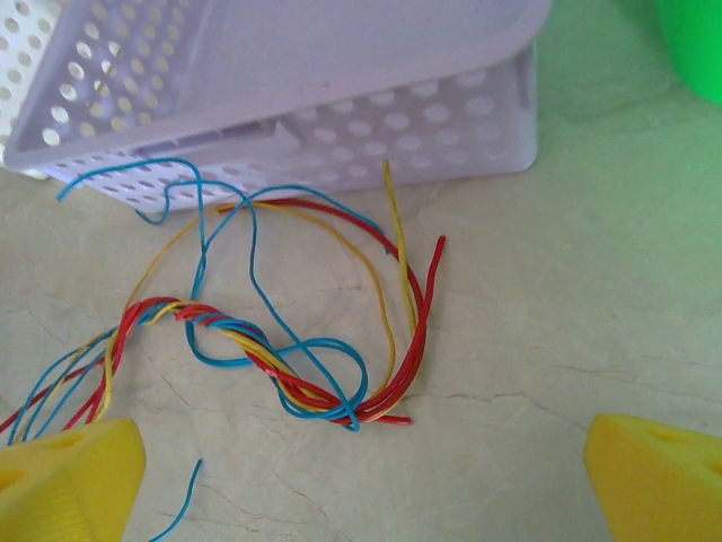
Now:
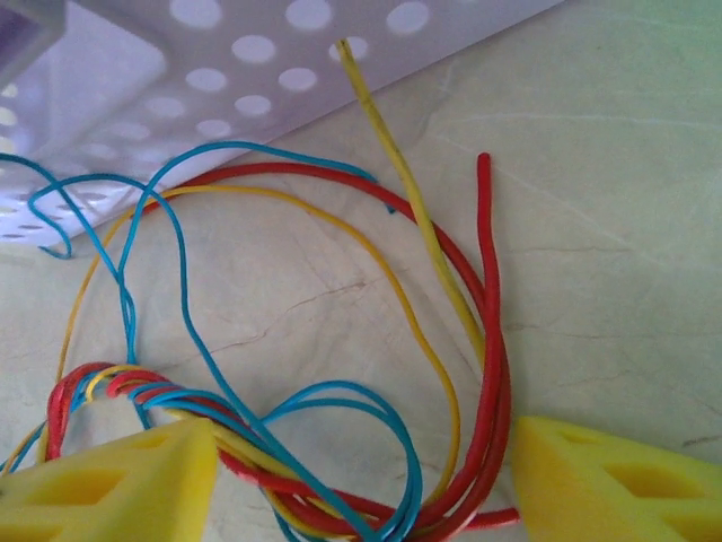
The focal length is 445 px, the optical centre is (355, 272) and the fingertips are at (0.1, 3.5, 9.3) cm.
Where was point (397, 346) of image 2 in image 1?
[370, 326]
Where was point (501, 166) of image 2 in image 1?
[450, 245]
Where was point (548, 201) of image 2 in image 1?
[468, 269]
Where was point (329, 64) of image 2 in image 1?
[376, 168]
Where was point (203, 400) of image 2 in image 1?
[248, 329]
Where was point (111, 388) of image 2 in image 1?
[180, 314]
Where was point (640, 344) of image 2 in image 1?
[489, 346]
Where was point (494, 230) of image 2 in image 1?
[437, 275]
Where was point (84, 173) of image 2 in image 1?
[216, 180]
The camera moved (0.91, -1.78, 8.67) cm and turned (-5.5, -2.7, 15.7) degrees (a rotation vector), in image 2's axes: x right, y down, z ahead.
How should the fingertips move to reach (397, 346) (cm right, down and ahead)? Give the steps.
Same point in image 1: (370, 326)
Lens distortion: small
Without the rotation = (370, 326) rotated by (5.5, 2.7, -15.7) degrees = (399, 275)
Parallax in y = 275 - 346 = -71 px
Pixels from centre = 275 - 272 = 3 px
Depth = (focal length * move down - pixels from centre * move ahead) / parallax = (445 * (-1.78) - 3 * 8.67) / (-71) = (-792.1 - 26.01) / (-71) = -818.11 / (-71) = 11.5 cm
Right of the camera = (x - centre x) * depth / focal length = (397 - 355) * 11.5 / 445 = 1.1 cm
Down from the camera = (y - centre y) * depth / focal length = (346 - 272) * 11.5 / 445 = 1.9 cm
Offset = (right, down, depth) - fingertips = (1.1, 1.9, 11.5) - (0.1, 3.5, 9.3) = (1.0, -1.6, 2.2) cm
Between the fingers? no
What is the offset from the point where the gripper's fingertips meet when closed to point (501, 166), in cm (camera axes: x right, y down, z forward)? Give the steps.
Same point in image 1: (450, 245)
Lens distortion: small
Without the rotation = (450, 245) rotated by (5.5, 2.7, -15.7) degrees = (456, 173)
Parallax in x = 456 - 501 = -45 px
Pixels from centre = 456 - 355 = 101 px
Depth = (focal length * move right - pixels from centre * move ahead) / parallax = (445 * 0.91 - 101 * 8.67) / (-45) = (404.95 - 875.67) / (-45) = -470.72 / (-45) = 10.5 cm
Right of the camera = (x - centre x) * depth / focal length = (501 - 355) * 10.5 / 445 = 3.4 cm
Down from the camera = (y - centre y) * depth / focal length = (166 - 272) * 10.5 / 445 = -2.5 cm
Offset = (right, down, depth) - fingertips = (3.4, -2.5, 10.5) - (0.1, 3.5, 9.3) = (3.3, -6.0, 1.2) cm
Between the fingers? no
